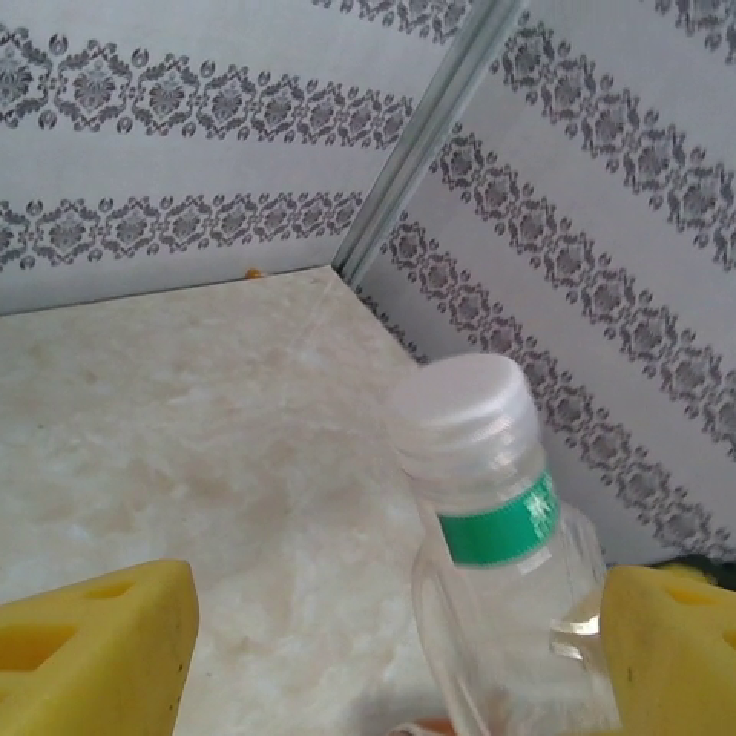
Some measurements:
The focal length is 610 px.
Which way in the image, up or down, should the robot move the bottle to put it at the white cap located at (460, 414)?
Up.
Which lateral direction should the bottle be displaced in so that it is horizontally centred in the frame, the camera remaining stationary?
Left.
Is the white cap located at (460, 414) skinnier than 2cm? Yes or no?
No.
